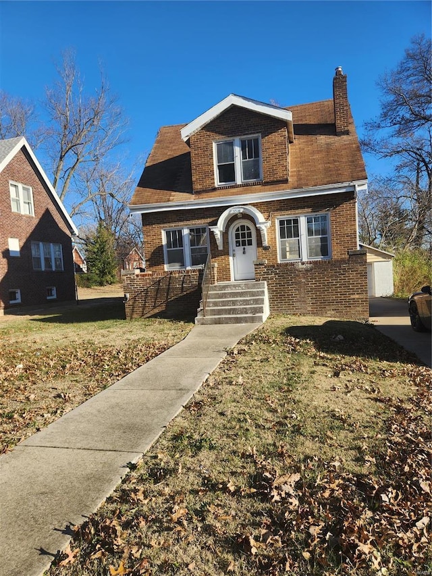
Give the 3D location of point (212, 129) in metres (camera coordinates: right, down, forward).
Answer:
(-0.13, -5.74, 14.07)

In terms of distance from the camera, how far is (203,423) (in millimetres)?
4324

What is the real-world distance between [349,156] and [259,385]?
11.0 metres

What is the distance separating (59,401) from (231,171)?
1096 centimetres

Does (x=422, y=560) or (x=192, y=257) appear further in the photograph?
(x=192, y=257)

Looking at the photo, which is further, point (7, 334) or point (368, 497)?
point (7, 334)

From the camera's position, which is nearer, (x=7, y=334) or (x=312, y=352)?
(x=312, y=352)

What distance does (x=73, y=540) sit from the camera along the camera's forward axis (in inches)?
100

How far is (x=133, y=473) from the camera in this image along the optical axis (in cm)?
333

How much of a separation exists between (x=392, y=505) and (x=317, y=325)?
7041 mm

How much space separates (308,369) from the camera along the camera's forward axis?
627 centimetres

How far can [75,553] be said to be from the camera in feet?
8.00

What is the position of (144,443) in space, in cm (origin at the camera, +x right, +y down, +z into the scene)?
(-70, 154, 385)

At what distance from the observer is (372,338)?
8.65m

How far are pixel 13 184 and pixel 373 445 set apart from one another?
2140 centimetres

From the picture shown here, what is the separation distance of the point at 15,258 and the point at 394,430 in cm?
2015

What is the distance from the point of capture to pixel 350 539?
2459 mm

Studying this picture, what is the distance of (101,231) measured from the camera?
34062 mm

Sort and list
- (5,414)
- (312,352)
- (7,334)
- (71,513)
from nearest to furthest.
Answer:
(71,513) → (5,414) → (312,352) → (7,334)

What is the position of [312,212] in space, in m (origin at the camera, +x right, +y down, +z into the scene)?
(3.29, -2.57, 13.20)

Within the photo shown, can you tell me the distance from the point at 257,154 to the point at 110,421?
11.7 meters

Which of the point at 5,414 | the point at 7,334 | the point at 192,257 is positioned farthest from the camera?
the point at 192,257

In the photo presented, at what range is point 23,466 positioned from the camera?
3508mm
